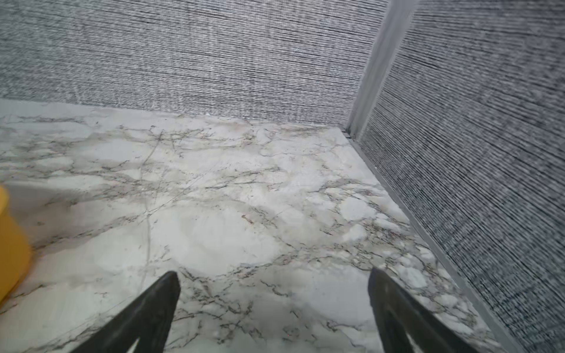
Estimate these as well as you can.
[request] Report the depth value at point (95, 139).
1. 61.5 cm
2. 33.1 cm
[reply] 2. 33.1 cm
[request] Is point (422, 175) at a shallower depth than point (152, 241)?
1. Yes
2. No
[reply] 2. No
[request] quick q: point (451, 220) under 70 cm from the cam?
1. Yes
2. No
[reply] 1. Yes
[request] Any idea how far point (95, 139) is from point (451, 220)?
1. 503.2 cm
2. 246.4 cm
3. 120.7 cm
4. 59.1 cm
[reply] 4. 59.1 cm
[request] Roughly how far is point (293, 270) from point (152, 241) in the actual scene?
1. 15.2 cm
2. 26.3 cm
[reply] 1. 15.2 cm
